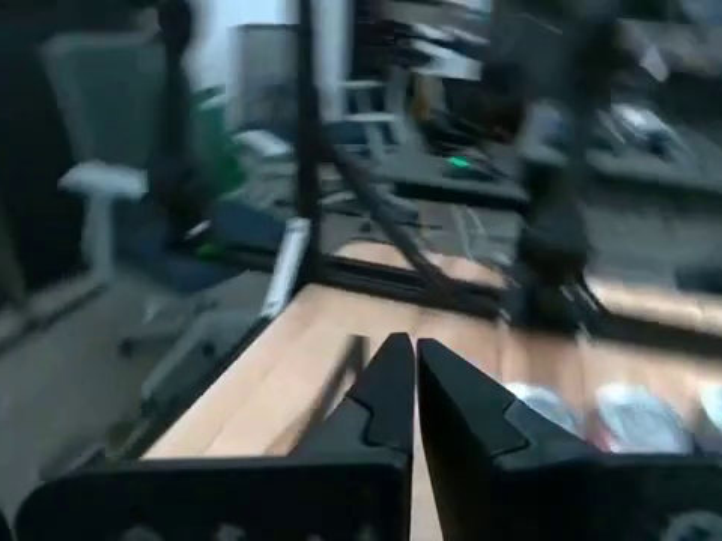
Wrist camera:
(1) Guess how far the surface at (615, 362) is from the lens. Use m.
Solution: 0.62 metres, roughly.
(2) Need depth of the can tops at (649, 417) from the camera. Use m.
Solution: About 0.31 metres.
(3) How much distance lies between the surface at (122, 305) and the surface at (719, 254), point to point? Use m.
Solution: It's about 3.35 metres.
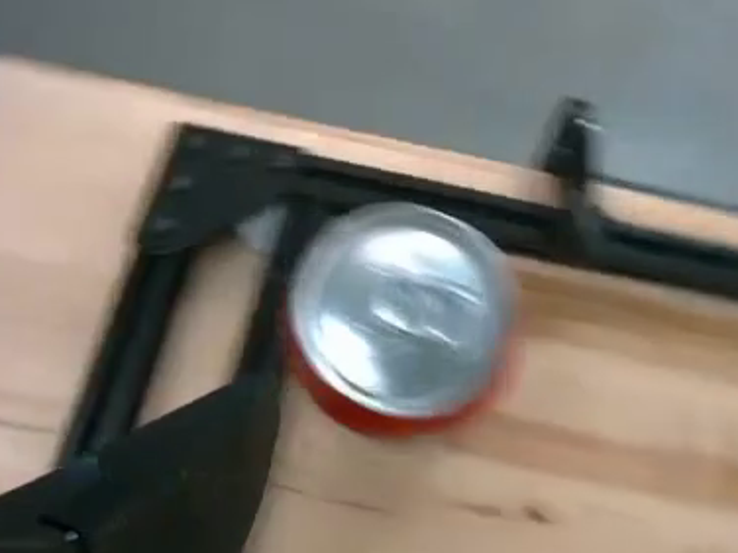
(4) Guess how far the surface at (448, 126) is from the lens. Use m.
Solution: 1.29 metres, roughly.
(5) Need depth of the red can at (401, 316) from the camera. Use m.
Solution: About 0.17 metres.
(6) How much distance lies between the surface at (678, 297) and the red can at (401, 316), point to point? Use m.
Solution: It's about 0.18 metres.
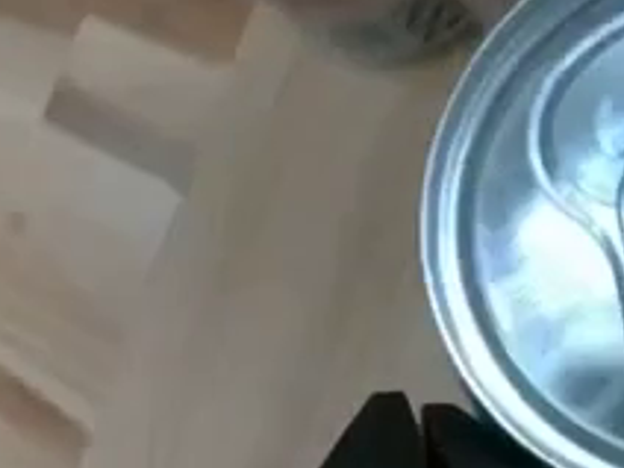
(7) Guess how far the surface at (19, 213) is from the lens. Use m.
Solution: 0.37 metres, roughly.
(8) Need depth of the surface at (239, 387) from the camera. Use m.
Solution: About 0.25 metres.
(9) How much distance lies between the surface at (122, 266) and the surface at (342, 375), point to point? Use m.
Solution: It's about 0.13 metres.
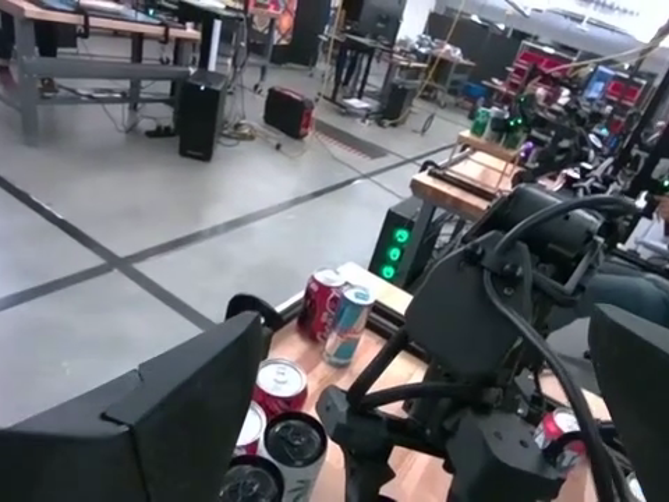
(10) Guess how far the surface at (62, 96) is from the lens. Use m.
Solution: 3.22 metres, roughly.
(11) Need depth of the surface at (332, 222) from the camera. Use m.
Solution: About 3.27 metres.
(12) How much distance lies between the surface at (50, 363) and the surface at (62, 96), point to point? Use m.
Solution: It's about 2.28 metres.
